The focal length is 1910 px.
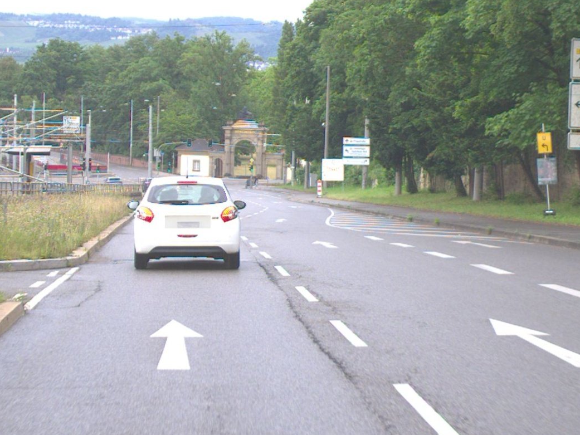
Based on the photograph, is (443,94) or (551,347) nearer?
(551,347)

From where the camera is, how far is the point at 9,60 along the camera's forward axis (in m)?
20.1

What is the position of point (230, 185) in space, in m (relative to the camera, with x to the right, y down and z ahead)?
(-0.91, -0.48, 29.15)

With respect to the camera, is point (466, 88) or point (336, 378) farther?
point (466, 88)

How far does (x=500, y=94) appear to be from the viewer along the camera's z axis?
69.8m

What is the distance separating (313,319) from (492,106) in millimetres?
51759

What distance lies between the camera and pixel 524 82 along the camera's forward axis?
64.8 m

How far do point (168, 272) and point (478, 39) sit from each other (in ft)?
140

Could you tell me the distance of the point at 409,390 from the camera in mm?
13312

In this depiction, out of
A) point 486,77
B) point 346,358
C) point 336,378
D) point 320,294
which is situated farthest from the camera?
point 486,77

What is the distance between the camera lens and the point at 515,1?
60.6 meters

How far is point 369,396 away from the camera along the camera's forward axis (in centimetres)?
1306

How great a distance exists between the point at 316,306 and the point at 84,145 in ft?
183

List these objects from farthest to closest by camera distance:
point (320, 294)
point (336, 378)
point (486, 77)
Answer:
1. point (486, 77)
2. point (320, 294)
3. point (336, 378)

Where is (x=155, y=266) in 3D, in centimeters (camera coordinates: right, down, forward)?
(-209, 75, 2959)

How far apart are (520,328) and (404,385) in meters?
5.10

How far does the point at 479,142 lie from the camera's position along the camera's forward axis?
76014mm

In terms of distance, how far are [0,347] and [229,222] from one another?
13294 mm

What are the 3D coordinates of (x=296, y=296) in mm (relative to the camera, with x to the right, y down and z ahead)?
(76, 952, 23074)

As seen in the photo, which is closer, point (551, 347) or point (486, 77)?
point (551, 347)

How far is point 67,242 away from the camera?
31.0 m

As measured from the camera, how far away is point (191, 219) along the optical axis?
95.1 feet

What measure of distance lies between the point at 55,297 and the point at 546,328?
264 inches
